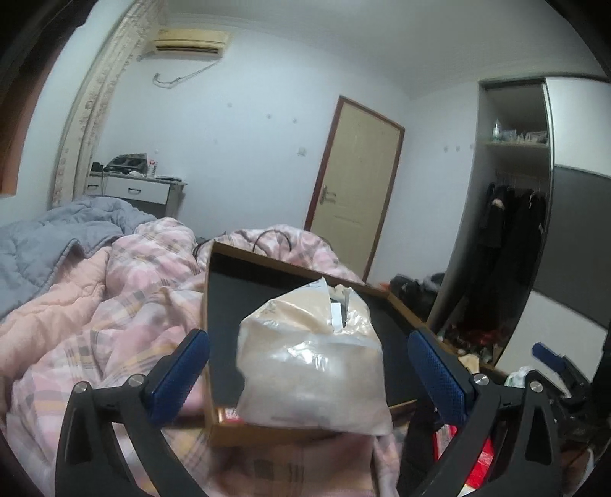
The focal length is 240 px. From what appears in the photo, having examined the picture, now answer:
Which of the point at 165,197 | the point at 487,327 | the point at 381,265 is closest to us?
the point at 487,327

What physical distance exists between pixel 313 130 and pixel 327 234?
1.071 metres

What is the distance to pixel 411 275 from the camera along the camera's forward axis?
81.39 inches

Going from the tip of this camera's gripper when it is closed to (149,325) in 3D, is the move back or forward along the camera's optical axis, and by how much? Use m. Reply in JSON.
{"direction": "forward", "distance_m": 0.032}

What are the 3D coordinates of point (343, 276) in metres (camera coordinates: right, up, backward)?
(0.077, -0.038, -0.488)

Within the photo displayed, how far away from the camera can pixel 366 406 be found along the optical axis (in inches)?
3.80

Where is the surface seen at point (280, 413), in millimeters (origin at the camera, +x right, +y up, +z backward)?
(-12, -69, -88)

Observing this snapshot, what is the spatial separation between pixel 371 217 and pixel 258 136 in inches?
57.83

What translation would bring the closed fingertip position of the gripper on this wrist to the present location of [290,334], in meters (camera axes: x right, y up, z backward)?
(-0.007, -0.001, 0.024)

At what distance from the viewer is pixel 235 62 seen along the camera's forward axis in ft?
5.234

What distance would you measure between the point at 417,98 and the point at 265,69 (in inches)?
71.59

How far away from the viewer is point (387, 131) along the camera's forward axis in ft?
7.470

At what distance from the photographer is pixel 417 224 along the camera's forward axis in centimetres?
208.2

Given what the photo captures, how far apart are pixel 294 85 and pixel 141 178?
1650 millimetres

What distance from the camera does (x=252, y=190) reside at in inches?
80.90

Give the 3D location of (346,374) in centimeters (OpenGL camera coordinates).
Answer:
(1.9, -5.6, -10.3)

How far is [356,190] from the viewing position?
2.370m

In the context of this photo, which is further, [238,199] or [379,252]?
[379,252]

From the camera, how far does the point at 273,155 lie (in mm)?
2023

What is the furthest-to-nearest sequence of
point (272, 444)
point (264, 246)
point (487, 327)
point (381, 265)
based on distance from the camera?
point (381, 265), point (487, 327), point (264, 246), point (272, 444)

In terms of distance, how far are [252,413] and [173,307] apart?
140 millimetres

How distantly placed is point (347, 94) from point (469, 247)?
198.1 centimetres

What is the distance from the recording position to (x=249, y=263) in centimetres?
28.6

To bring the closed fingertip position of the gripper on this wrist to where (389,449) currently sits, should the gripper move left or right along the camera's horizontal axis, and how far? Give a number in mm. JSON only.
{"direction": "right", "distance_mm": 60}

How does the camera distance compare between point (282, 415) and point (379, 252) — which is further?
point (379, 252)

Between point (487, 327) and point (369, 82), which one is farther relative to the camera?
point (369, 82)

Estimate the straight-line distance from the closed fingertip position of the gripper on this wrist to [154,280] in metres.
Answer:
0.287
